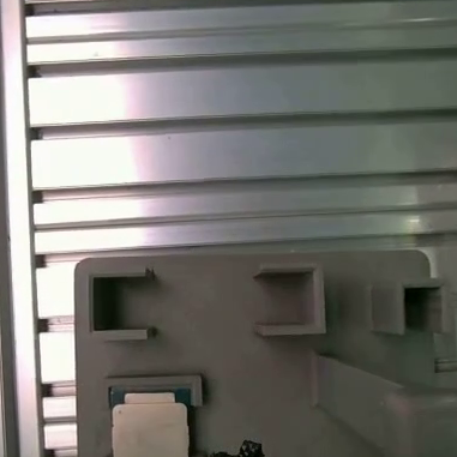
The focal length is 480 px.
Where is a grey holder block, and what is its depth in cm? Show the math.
Location: (391, 314)
Opposite edges: (370, 309), (447, 305)
Apparent span = √((447 - 370)² + (309 - 305)²) = 77 px
True span ≈ 4.2 cm
Distance = focal length · true span / apparent span = 480 · 4.2 / 77 = 26.2 cm
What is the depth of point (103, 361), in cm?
28.7
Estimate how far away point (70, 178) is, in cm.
29.5
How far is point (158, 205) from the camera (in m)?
0.297
